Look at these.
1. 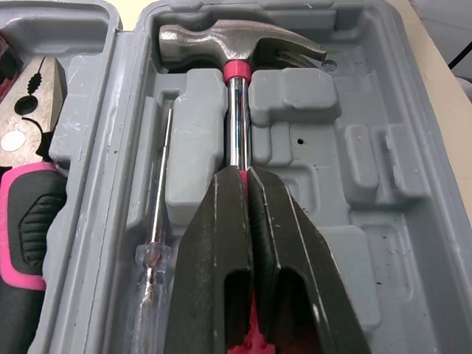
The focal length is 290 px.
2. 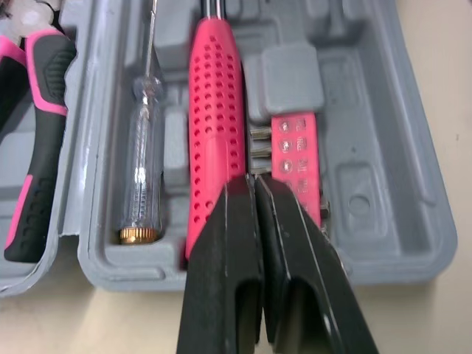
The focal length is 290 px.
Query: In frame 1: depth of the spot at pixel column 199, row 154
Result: about 10.8 centimetres
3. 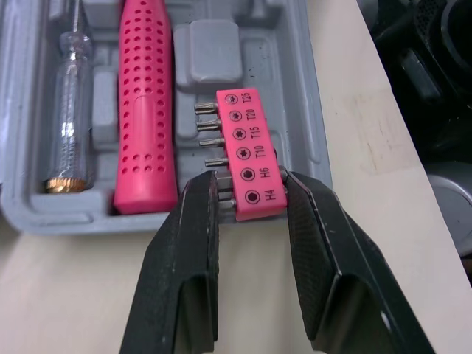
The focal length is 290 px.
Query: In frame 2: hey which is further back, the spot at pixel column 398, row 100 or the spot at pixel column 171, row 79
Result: the spot at pixel column 171, row 79
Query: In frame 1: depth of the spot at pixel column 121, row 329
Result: about 9.0 centimetres
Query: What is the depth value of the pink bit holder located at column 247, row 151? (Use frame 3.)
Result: about 9.9 centimetres
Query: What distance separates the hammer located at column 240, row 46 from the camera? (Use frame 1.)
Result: about 12.8 centimetres
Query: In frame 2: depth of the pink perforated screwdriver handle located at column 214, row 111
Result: about 10.6 centimetres
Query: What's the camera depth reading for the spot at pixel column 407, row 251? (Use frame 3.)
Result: about 12.2 centimetres
